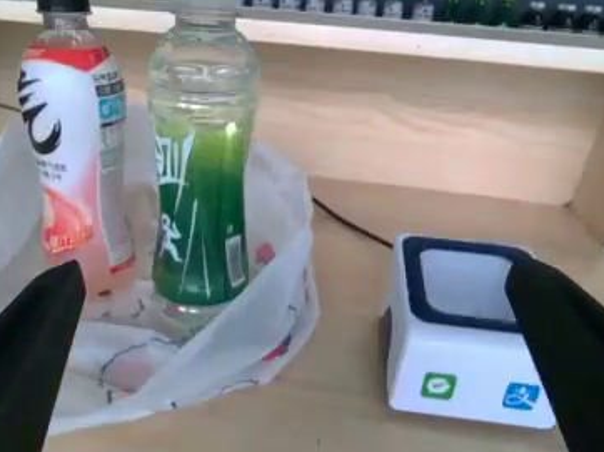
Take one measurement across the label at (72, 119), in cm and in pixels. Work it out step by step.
Actual span ≈ 13.0 cm
Edge pixels: (69, 48), (80, 246)
Span in the image = √((80 - 69)² + (246 - 48)²) = 198 px
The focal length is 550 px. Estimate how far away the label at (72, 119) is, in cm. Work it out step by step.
Distance = focal length × actual span / span in the image = 550 × 13.0 / 198 = 36.1 cm
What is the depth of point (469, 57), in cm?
48.9
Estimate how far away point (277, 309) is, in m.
0.372
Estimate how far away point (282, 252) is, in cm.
40.8
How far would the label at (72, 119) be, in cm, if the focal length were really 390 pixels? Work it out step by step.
Distance = focal length × actual span / span in the image = 390 × 13.0 / 198 = 25.6 cm
